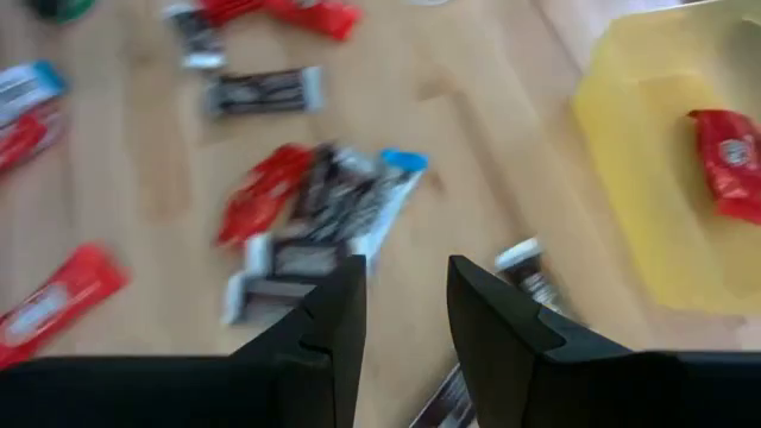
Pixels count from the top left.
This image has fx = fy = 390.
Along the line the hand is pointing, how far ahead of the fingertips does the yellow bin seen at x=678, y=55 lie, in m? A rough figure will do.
About 0.21 meters, forward only.

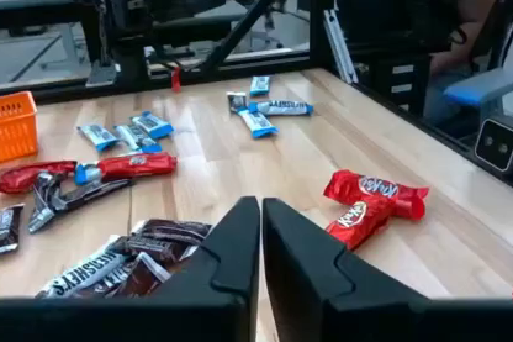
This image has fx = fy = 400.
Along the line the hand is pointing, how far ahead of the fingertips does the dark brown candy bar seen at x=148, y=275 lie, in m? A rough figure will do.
About 0.15 meters, forward only.

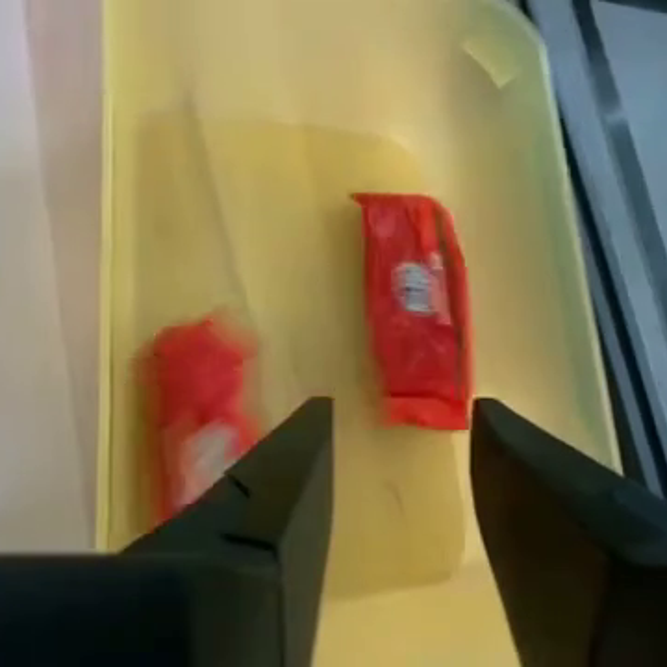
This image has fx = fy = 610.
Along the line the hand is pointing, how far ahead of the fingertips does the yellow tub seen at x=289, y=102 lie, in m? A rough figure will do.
About 0.14 meters, forward only.

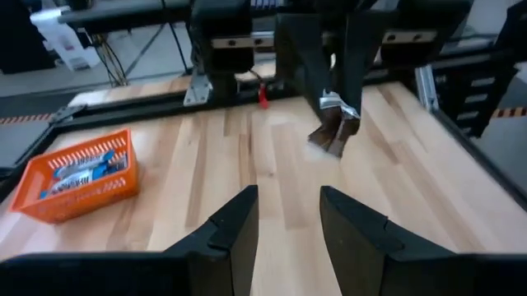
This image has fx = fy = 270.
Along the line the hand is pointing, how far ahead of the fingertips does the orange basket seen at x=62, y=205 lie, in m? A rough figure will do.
About 0.21 meters, forward only.

